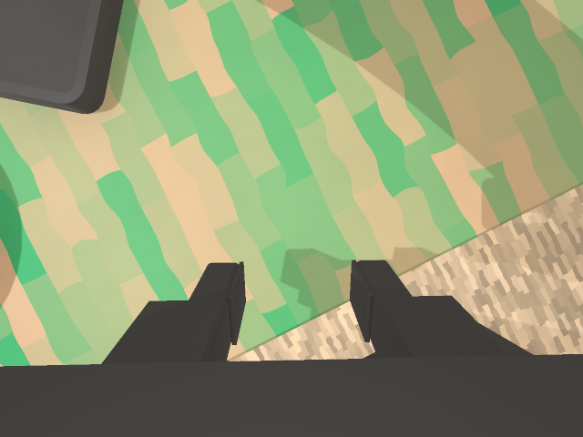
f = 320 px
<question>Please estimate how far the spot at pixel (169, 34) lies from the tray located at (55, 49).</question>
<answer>My estimate is 2.6 in.</answer>
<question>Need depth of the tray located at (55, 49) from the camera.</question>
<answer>Roughly 7.1 in.</answer>
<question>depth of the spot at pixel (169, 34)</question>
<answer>The spot at pixel (169, 34) sits about 7.2 in away.</answer>
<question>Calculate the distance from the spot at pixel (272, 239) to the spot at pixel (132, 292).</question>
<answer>It's about 3.4 in.</answer>
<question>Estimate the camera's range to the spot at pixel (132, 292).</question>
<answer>Somewhere near 7.2 in.</answer>
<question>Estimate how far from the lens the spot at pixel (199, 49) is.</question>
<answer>The camera is 7.2 in from the spot at pixel (199, 49).</answer>
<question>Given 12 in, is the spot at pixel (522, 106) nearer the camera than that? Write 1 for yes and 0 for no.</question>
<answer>1</answer>
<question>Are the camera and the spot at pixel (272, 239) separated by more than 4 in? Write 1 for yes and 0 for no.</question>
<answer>1</answer>
